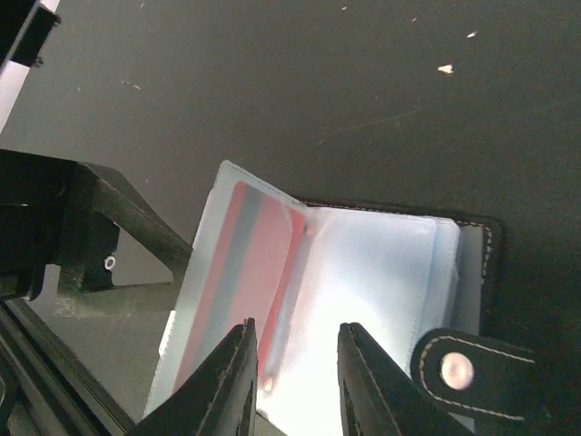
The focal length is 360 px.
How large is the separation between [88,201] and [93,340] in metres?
0.152

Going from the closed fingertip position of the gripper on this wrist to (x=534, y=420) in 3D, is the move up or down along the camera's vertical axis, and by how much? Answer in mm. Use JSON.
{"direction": "down", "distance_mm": 30}

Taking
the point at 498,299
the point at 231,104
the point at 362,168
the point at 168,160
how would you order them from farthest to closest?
the point at 168,160 > the point at 231,104 > the point at 362,168 > the point at 498,299

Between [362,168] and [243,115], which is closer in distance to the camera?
[362,168]

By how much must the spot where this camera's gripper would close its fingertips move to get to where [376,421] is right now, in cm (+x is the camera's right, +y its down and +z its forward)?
(1.1, -0.1, -4.0)

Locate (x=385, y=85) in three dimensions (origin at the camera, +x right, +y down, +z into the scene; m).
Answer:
(0.049, -0.066, 0.174)

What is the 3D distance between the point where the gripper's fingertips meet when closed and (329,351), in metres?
0.052

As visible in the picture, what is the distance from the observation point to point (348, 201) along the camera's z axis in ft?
0.552

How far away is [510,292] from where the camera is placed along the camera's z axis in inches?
4.83

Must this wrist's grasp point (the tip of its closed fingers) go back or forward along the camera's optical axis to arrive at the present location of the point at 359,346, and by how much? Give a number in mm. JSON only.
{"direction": "back", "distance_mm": 21}

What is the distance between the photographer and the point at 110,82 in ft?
1.162

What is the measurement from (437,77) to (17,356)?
0.381m

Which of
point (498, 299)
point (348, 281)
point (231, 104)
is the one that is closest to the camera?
point (498, 299)

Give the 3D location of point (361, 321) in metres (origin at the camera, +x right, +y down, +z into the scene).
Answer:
(0.029, 0.039, 0.137)

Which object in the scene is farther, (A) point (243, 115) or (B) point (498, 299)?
(A) point (243, 115)

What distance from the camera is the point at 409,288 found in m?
0.130

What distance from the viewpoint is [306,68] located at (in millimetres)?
208

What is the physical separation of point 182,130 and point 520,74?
20.8 cm

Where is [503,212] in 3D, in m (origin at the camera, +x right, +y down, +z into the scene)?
(0.080, -0.003, 0.131)

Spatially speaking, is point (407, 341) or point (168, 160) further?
point (168, 160)

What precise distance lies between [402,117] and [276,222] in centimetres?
7.7

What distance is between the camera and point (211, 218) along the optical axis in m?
0.123

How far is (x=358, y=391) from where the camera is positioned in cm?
6.9

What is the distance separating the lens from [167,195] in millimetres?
248

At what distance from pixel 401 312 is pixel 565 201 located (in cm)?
6.8

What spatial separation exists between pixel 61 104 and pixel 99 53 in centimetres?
7.8

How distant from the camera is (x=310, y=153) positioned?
189 mm
